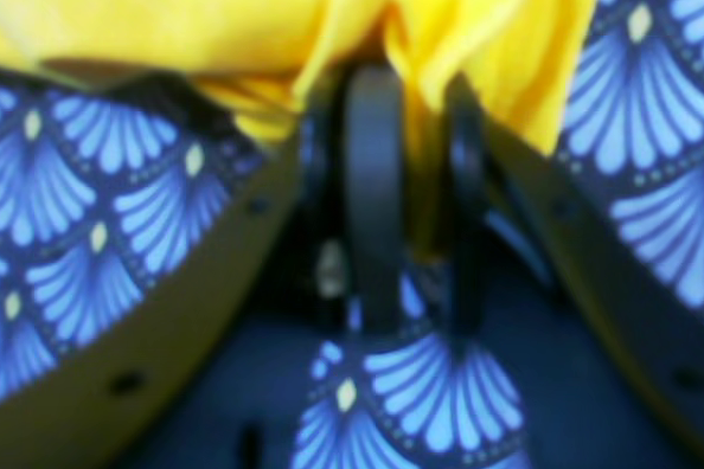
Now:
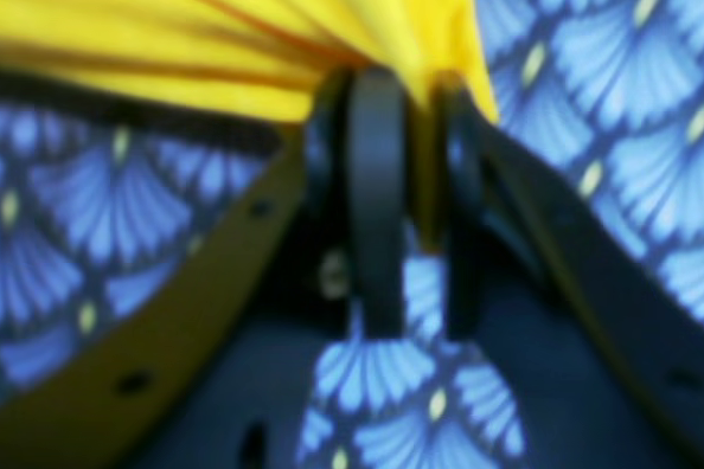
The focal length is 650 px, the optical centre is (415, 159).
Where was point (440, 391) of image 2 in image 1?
out of view
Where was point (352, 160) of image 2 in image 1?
on the gripper
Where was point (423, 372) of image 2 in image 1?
out of view
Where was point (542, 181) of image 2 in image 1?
on the gripper
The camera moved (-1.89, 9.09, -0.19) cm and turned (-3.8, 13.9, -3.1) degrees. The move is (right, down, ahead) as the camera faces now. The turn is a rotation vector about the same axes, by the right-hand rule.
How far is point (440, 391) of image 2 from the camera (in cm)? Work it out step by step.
Same point in image 1: out of view, so can't triangulate
Depth by eye ≈ 14.5 cm
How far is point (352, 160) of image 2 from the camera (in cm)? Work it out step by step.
Same point in image 1: it moves with the camera, so can't triangulate
Depth by eye ≈ 9.4 cm
